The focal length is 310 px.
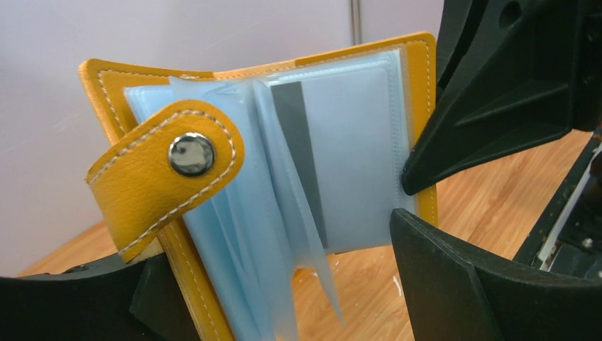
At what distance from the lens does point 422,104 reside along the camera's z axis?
13.2 centimetres

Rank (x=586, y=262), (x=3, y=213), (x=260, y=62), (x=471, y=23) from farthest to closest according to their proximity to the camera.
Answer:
(x=260, y=62)
(x=3, y=213)
(x=586, y=262)
(x=471, y=23)

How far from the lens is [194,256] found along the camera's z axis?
0.099 metres

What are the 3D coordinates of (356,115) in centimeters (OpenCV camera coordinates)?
(2.1, -2.5, 13.0)

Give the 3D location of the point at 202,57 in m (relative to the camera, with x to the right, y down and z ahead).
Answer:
(-0.247, -0.276, 0.727)

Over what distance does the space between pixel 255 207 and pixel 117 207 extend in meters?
0.049

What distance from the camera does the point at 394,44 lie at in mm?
122

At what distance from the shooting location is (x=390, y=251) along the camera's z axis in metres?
0.538

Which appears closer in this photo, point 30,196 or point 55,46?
point 55,46

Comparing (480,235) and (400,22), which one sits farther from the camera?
(400,22)

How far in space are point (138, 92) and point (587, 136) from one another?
2.790 ft

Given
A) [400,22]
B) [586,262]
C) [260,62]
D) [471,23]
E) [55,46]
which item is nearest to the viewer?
[471,23]

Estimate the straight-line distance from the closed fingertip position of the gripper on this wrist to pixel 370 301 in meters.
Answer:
0.396

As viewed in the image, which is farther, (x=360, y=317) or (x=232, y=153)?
(x=360, y=317)

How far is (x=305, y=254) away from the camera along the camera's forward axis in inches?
5.72

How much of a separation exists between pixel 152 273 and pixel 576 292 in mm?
91

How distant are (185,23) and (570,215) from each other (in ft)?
2.754

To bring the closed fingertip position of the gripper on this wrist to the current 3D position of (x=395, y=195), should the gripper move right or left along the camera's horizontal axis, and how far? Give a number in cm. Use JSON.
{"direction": "right", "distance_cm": 4.4}

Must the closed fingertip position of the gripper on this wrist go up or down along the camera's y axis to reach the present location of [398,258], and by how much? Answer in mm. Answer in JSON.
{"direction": "down", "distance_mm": 19}

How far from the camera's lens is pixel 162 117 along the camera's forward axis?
0.227 ft

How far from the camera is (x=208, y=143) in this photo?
0.072 metres

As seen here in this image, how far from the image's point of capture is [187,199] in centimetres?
7.5

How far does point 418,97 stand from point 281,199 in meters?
0.073

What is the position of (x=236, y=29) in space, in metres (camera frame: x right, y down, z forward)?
(-0.173, -0.358, 0.758)

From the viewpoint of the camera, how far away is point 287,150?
0.431 ft

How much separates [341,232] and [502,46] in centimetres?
10.6

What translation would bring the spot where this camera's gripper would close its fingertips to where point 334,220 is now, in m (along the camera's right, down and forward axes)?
(0.014, 0.005, 0.002)
